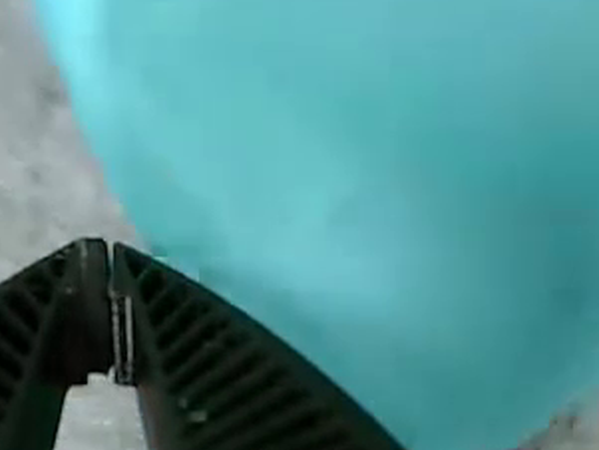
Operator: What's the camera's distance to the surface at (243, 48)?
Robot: 145 mm
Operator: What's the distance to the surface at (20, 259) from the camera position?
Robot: 160 mm
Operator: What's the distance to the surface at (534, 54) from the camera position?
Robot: 152 mm
